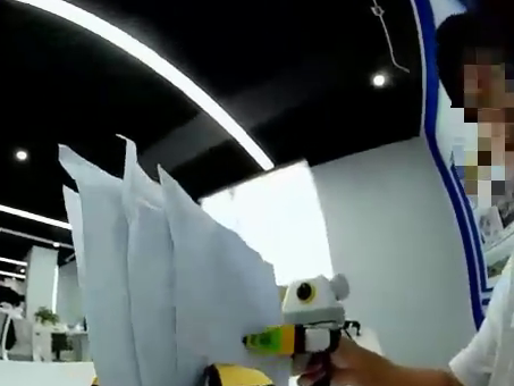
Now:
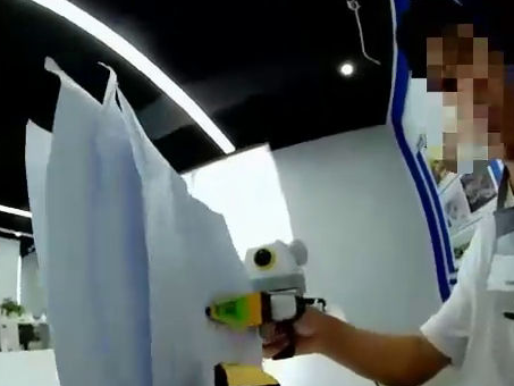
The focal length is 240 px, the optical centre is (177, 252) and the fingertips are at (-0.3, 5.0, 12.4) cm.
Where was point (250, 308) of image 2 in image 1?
[283, 339]
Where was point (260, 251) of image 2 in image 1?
[303, 285]
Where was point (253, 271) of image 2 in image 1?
[294, 304]
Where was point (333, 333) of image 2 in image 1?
[366, 367]
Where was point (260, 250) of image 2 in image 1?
[303, 284]
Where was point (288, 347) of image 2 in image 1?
[324, 379]
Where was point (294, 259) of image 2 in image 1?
[334, 294]
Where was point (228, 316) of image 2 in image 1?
[262, 345]
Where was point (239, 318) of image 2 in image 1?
[273, 348]
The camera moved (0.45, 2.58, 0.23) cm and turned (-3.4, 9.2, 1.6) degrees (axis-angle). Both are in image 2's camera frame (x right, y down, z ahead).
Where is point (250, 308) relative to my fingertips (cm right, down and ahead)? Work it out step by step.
Match in image 1: (283, 339)
Lens distortion: too large to triangulate
Depth by eye ≈ 18.2 cm
Right of the camera ≈ 5.8 cm
Down from the camera ≈ 4.4 cm
From the fingertips = (right, down, depth) − fingertips = (5.8, 4.4, 18.2) − (-0.3, 5.0, 12.4) = (6.1, -0.6, 5.8) cm
Between the fingers? no
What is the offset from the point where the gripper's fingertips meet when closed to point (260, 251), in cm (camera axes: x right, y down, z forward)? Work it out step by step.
Match in image 1: (303, 285)
Lens distortion: too large to triangulate
Depth by eye ≈ 27.8 cm
Right of the camera ≈ 10.1 cm
Down from the camera ≈ -0.1 cm
From the fingertips = (right, down, depth) − fingertips = (10.1, -0.1, 27.8) − (-0.3, 5.0, 12.4) = (10.4, -5.1, 15.4) cm
Between the fingers? no
